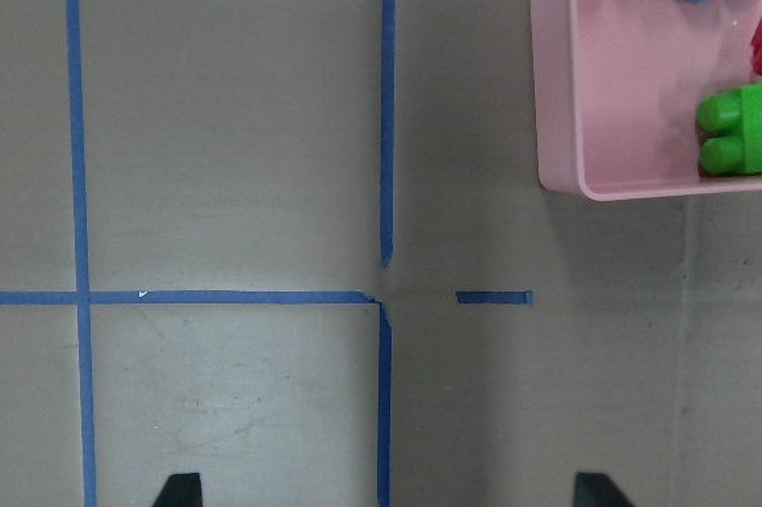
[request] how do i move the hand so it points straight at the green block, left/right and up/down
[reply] Right 10.4in, up 5.3in.
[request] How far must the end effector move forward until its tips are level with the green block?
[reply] Around 11.7in.
